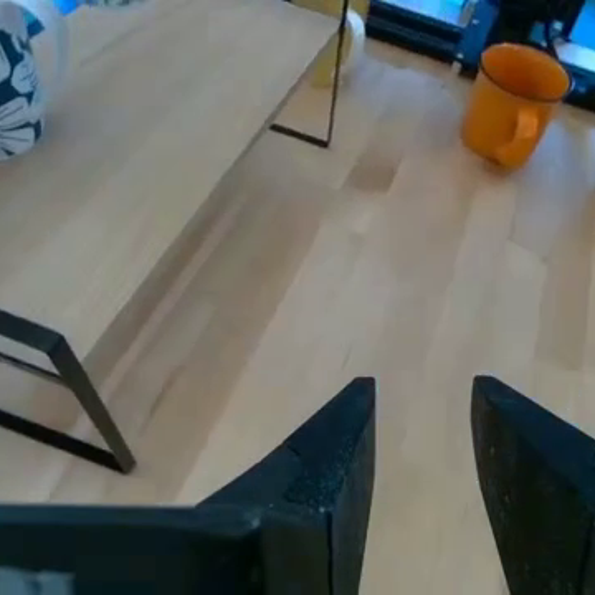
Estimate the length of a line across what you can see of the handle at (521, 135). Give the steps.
True span ≈ 7.2 cm
Edges: (504, 166), (535, 112)
Apparent span = √((535 − 504)² + (166 − 112)²) = 62 px
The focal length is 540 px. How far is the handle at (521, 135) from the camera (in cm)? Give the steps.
Depth = focal length × true span ÷ apparent span = 540 × 7.2 ÷ 62 = 62.7 cm
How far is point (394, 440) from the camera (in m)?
0.425
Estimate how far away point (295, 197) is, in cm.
56.3
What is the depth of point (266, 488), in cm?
6.2
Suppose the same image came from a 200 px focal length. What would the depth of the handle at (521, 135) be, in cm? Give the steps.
Depth = focal length × true span ÷ apparent span = 200 × 7.2 ÷ 62 = 23.2 cm
